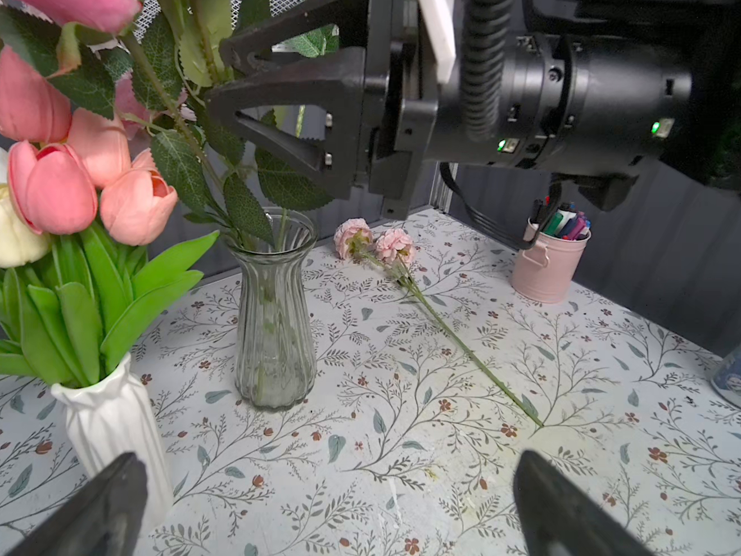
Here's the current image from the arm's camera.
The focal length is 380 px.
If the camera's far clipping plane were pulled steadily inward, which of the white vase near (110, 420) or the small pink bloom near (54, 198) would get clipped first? the white vase
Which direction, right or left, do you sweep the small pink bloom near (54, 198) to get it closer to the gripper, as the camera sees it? right
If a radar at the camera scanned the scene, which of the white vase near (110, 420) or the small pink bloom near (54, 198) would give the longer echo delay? the white vase
